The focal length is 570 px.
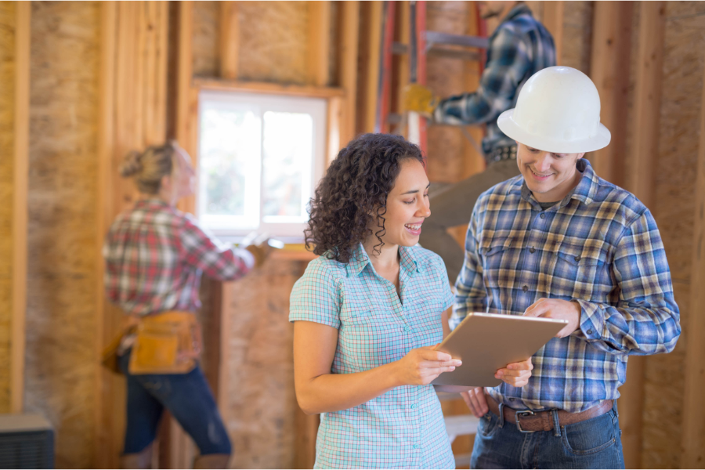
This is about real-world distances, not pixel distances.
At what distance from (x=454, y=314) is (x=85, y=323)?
94.7 inches

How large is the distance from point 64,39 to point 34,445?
2148mm

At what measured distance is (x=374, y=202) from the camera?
1.42 meters

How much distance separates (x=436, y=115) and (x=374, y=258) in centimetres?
108

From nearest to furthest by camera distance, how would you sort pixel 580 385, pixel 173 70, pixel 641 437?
pixel 580 385
pixel 641 437
pixel 173 70

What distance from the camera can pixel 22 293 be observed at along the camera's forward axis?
3.08 meters

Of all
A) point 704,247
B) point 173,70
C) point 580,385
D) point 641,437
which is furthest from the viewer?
point 173,70

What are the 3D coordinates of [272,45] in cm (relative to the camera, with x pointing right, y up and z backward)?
(-50, 119, -360)

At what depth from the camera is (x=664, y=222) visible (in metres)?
2.71

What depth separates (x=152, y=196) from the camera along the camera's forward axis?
114 inches

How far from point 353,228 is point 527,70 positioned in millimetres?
1130

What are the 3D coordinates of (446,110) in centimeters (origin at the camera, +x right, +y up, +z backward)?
(38, 51, -233)

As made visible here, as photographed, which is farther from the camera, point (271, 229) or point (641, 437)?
point (271, 229)

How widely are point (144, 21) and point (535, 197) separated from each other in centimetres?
260

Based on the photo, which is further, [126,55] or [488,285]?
[126,55]

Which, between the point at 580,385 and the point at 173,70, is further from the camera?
the point at 173,70

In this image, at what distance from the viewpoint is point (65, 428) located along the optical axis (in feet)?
10.8

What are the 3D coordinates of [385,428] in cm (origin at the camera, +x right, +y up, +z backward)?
(8, -46, -138)

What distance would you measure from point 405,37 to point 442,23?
0.92ft

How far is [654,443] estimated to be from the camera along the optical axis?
2.76 metres

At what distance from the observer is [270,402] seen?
3744mm

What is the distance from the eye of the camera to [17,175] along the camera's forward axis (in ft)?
9.97

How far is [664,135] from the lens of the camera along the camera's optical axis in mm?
2709
